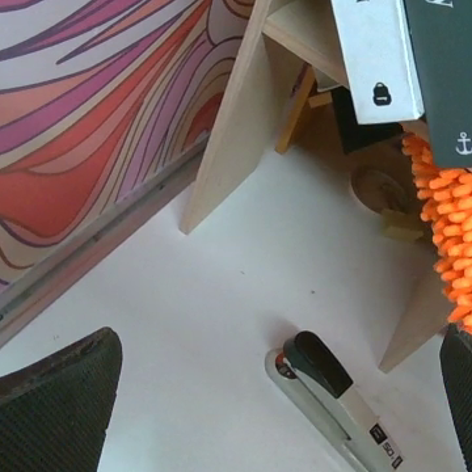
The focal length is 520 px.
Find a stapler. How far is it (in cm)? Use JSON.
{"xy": [304, 369], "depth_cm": 44.5}
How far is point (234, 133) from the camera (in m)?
0.45
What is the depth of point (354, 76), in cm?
29.6
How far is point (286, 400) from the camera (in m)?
0.47
